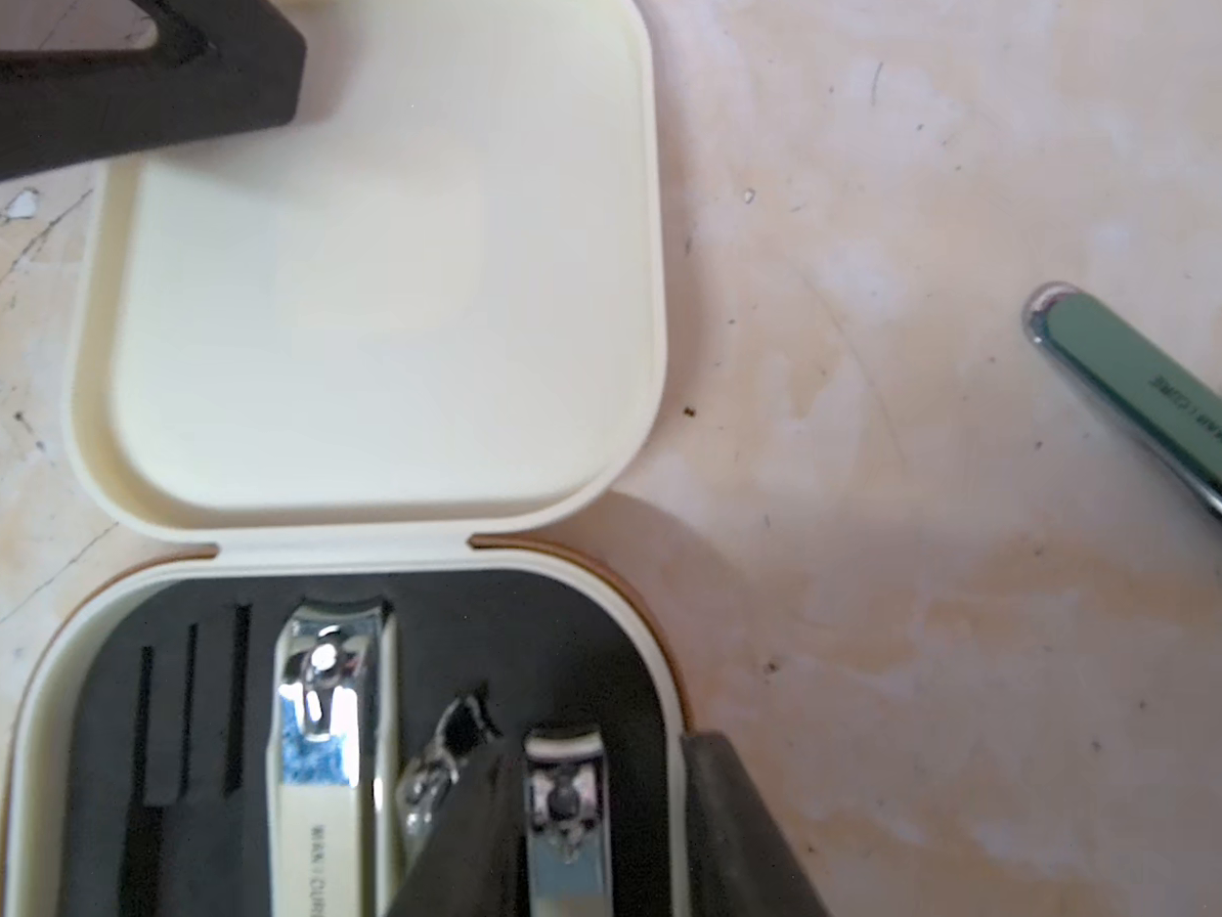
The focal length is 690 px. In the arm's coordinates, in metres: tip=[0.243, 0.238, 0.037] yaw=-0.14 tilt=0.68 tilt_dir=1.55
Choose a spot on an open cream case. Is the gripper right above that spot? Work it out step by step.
Open cream case: pixel (381, 228)
Spot straight below the gripper: (597, 778)
Error right in the image ≈ -0.045 m
Error up in the image ≈ 0.092 m
Image right, in the arm's axes = (cos(yaw), sin(yaw)) = (cos(-0.14), sin(-0.14)) = (0.990, -0.140)
Image up, in the arm's axes = (-sin(yaw), cos(yaw)) = (0.140, 0.990)
Move = error right × image right + error up × image up = -0.045 × (0.990, -0.140) + 0.092 × (0.140, 0.990) = (-0.032, 0.097) m
Goal = tip + move = (0.243, 0.238) + (-0.032, 0.097) = (0.211, 0.335) m
Distance to move = √((-0.032)² + 0.097²) = 0.102 m
Lined up (within 0.02 m)? 0.102 ≥ 0.02, so no
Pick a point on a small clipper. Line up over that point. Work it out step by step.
Small clipper: pixel (565, 824)
Spot straight below the gripper: (597, 778)
Error right in the image ≈ -0.005 m
Error up in the image ≈ -0.006 m
Image right, in the arm's axes = (cos(yaw), sin(yaw)) = (cos(-0.14), sin(-0.14)) = (0.990, -0.140)
Image up, in the arm's axes = (-sin(yaw), cos(yaw)) = (0.140, 0.990)
Move = error right × image right + error up × image up = -0.005 × (0.990, -0.140) + (-0.006) × (0.140, 0.990) = (-0.006, -0.005) m
Goal = tip + move = (0.243, 0.238) + (-0.006, -0.005) = (0.237, 0.233) m
Distance to move = √((-0.006)² + (-0.005)²) = 0.008 m
Lined up before the move (within 0.02 m)? 0.008 < 0.02, so yes
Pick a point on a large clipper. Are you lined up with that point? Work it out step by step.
Large clipper: pixel (329, 759)
Spot straight below the gripper: (597, 778)
Error right in the image ≈ -0.043 m
Error up in the image ≈ 0.002 m
Image right, in the arm's axes = (cos(yaw), sin(yaw)) = (cos(-0.14), sin(-0.14)) = (0.990, -0.140)
Image up, in the arm's axes = (-sin(yaw), cos(yaw)) = (0.140, 0.990)
Move = error right × image right + error up × image up = -0.043 × (0.990, -0.140) + 0.002 × (0.140, 0.990) = (-0.042, 0.008) m
Goal = tip + move = (0.243, 0.238) + (-0.042, 0.008) = (0.201, 0.246) m
Distance to move = √((-0.042)² + 0.008²) = 0.043 m
Lined up (within 0.02 m)? 0.043 ≥ 0.02, so no
